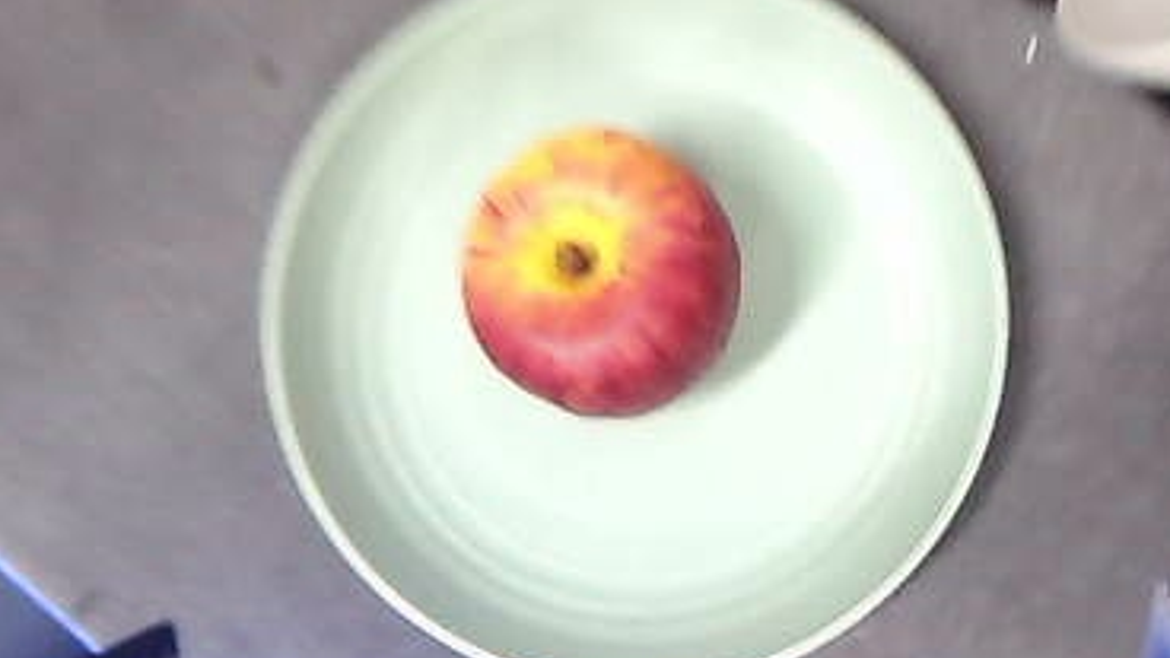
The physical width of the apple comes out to 67 millimeters.
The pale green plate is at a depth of 398 millimeters.
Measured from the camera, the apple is 342 millimeters away.
